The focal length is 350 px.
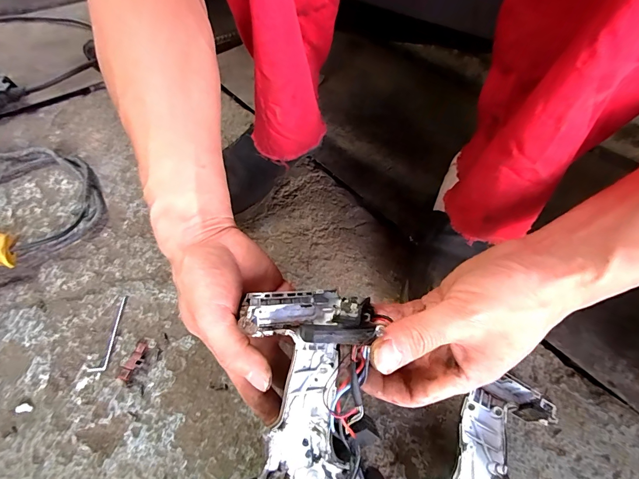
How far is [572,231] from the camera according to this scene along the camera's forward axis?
22.6cm

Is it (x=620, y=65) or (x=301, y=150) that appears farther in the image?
(x=301, y=150)

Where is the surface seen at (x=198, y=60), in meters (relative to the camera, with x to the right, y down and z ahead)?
(-0.105, -0.155, 0.301)

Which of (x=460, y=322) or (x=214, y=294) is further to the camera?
(x=214, y=294)

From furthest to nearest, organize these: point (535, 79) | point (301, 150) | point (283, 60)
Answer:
point (301, 150) > point (283, 60) > point (535, 79)

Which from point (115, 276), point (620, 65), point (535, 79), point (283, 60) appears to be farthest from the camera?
point (115, 276)

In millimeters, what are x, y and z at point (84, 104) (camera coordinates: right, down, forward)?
(-440, -253, 649)

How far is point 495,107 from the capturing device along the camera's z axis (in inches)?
12.59

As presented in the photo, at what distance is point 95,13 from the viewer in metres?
0.271

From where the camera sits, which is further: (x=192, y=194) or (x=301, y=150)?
(x=301, y=150)

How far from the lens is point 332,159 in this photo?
0.575 m

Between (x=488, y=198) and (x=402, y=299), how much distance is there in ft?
0.566

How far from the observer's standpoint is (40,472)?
0.314 meters

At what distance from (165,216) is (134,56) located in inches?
4.98

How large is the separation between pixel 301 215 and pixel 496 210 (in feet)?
0.904

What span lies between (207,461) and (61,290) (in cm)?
27.2

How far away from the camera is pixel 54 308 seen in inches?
16.00

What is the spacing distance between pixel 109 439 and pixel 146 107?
30.7cm

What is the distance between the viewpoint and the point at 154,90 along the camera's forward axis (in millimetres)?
277

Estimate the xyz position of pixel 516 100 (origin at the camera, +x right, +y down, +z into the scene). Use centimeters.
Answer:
(16.5, -11.6, 28.9)

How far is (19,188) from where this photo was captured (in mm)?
516

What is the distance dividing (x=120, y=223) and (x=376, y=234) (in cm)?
35.4

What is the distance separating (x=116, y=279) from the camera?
16.95 inches
